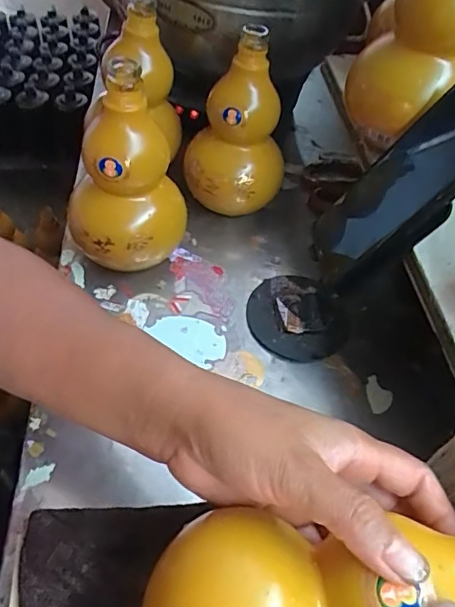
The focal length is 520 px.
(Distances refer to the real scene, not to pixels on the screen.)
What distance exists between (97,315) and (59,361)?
33mm

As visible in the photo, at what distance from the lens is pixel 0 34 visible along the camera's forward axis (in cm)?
139.6

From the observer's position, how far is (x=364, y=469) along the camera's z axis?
249 millimetres

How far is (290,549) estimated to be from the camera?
0.783ft

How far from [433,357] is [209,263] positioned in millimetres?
216

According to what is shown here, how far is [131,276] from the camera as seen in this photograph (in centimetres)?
46.8

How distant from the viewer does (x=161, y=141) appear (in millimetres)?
409

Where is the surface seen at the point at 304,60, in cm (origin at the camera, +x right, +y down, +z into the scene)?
(9.1, -28.8, 61.1)

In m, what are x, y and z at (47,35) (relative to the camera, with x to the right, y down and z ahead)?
(-0.489, -0.728, 1.393)

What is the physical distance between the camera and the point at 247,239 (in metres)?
0.53

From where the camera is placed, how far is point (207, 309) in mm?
468

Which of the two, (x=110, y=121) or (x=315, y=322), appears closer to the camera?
(x=110, y=121)

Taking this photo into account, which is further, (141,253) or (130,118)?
(141,253)

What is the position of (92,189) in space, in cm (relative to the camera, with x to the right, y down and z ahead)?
(-11.1, -9.4, 42.6)

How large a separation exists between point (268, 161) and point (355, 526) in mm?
389

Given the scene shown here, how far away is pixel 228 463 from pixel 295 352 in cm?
22.7

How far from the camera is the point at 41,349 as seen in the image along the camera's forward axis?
0.966ft

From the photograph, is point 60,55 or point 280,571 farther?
point 60,55

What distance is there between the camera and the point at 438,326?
1.103 ft

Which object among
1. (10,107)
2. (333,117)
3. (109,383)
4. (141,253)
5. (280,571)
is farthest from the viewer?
(10,107)

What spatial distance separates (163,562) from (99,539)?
6.9 centimetres

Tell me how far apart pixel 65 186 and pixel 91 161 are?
3.219 feet

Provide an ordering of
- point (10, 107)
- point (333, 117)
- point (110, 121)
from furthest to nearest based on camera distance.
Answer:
point (10, 107)
point (333, 117)
point (110, 121)
